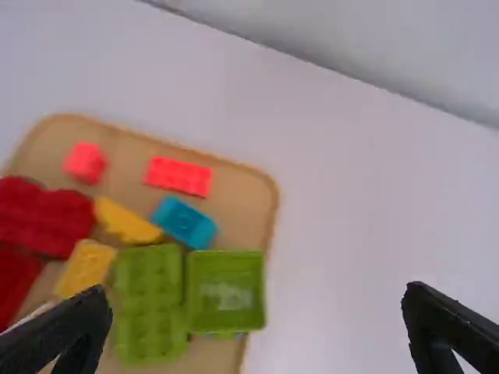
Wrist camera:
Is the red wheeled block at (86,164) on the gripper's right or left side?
Hmm, left.
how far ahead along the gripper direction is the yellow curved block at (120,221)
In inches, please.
Estimated 6.8in.
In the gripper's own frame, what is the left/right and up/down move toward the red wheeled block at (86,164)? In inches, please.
You'd move 6.7in left and 1.5in down.
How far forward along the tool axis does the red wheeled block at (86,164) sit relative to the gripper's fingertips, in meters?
Around 0.214m to go.
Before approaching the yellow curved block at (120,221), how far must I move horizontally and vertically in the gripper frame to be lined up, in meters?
You'd move 0.128m left and 0.079m down.
